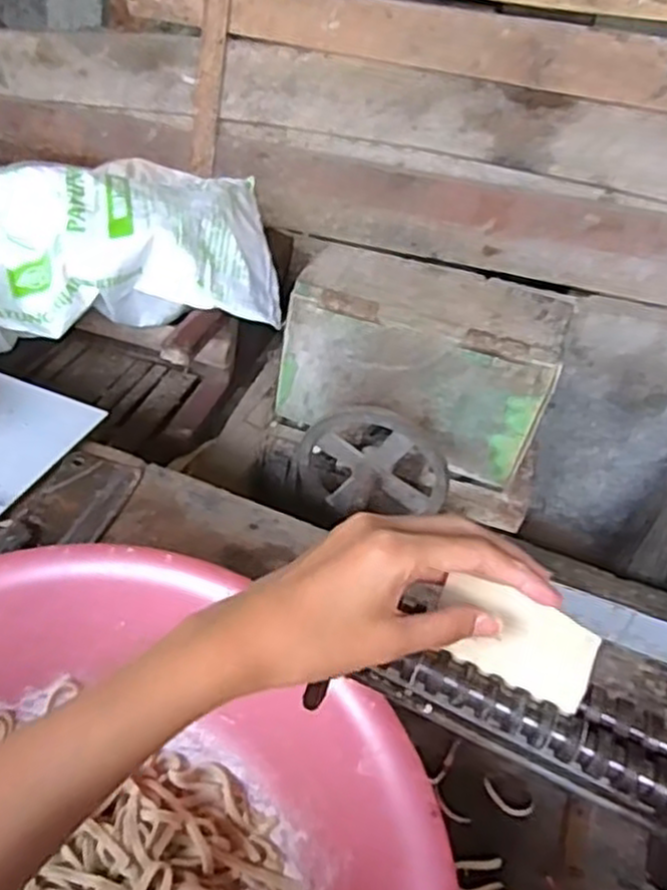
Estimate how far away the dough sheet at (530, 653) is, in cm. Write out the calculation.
Endpoints: (440, 602), (591, 676)
Real size ≈ 7.7 cm
Apparent size = sqrt((591 - 440)^2 + (676 - 602)^2) = 168 px
Focal length ≈ 750 px
Depth = focal length * real size / apparent size = 750 * 7.7 / 168 = 34.4 cm
